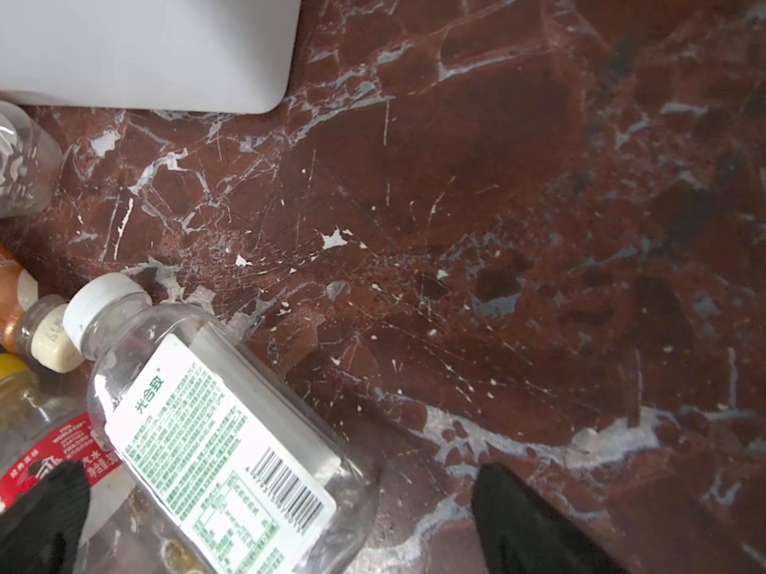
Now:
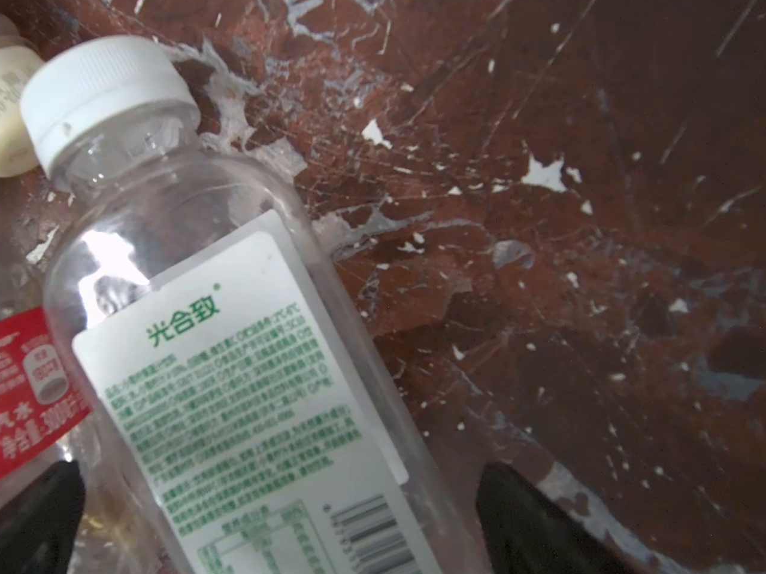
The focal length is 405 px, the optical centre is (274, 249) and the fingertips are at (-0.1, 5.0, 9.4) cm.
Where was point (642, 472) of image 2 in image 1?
[483, 388]
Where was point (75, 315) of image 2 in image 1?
[100, 416]
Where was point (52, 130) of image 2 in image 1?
[76, 331]
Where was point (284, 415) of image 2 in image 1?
[210, 424]
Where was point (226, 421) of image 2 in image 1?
[185, 441]
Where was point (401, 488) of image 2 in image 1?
[278, 439]
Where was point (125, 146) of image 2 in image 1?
[110, 322]
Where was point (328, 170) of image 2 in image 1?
[226, 290]
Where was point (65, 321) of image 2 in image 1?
[97, 420]
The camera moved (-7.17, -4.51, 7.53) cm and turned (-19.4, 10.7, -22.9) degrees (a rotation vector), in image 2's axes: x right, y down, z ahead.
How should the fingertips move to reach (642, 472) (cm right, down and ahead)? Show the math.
In image 1: (483, 388)
Lens distortion: small
Without the rotation = (483, 388) rotated by (19.4, -10.7, 22.9) degrees = (350, 291)
Shift in x = 350 - 642 = -292 px
Pixels from centre = 350 - 274 = 76 px
Depth = (focal length * move right - pixels from centre * move ahead) / shift = (405 * (-7.17) - 76 * 7.53) / (-292) = (-2903.85 - 572.28) / (-292) = -3476.13 / (-292) = 11.9 cm
Right of the camera ~ 10.8 cm
Down from the camera ~ 6.1 cm
From the fingertips = (right, down, depth) - fingertips = (10.8, 6.1, 11.9) - (-0.1, 5.0, 9.4) = (10.9, 1.1, 2.5) cm
Would the fingertips close on that exact spot? no
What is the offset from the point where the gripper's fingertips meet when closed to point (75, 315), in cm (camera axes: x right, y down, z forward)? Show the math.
In image 1: (100, 416)
Lens distortion: small, but non-square pixels can throw off triangulation
Depth ~ 9.1 cm
Right of the camera = (x - centre x) * depth / focal length = (75 - 274) * 9.1 / 405 = -4.5 cm
Down from the camera = (y - centre y) * depth / focal length = (315 - 249) * 9.1 / 405 = 1.5 cm
From the fingertips = (right, down, depth) - fingertips = (-4.5, 1.5, 9.1) - (-0.1, 5.0, 9.4) = (-4.4, -3.5, -0.3) cm
Would the fingertips close on that exact spot? no
